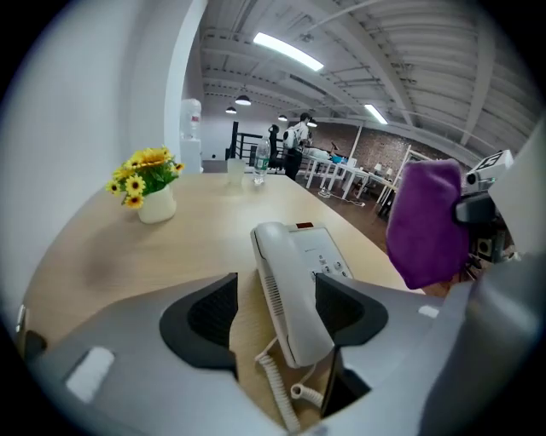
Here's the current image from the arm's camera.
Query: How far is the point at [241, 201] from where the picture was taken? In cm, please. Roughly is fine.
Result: 43 cm
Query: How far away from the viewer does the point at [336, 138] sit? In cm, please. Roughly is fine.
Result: 463 cm
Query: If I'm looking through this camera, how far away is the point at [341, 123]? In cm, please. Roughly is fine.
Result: 433 cm
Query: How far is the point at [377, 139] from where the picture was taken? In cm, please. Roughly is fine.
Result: 345 cm
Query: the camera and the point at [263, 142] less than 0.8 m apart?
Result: Yes
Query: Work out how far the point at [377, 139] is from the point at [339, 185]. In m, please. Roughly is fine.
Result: 2.28 m
